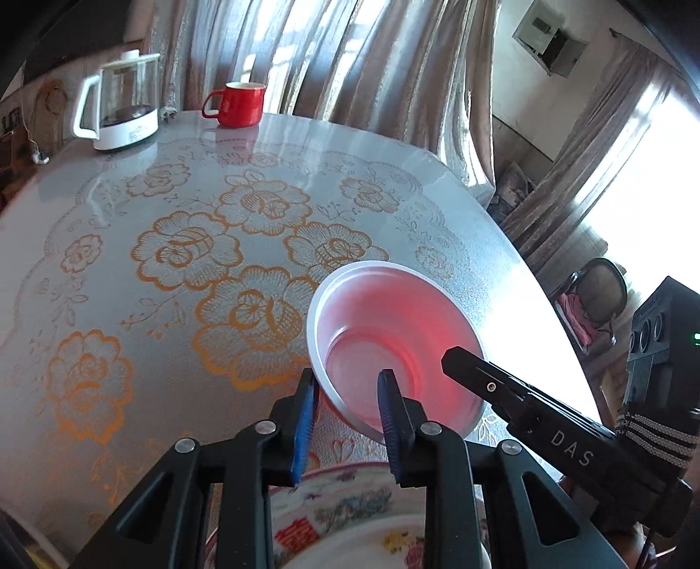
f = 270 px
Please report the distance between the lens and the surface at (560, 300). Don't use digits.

One hundred thirty-four centimetres.

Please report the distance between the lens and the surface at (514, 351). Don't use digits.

Twenty-nine centimetres.

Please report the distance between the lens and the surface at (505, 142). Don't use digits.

One hundred eighty centimetres.

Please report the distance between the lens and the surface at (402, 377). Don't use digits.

Eighteen centimetres.

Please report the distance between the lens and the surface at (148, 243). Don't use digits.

Twenty centimetres.

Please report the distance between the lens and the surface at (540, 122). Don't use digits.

One hundred fifty-nine centimetres.

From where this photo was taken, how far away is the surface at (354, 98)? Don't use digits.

One hundred twenty-seven centimetres.

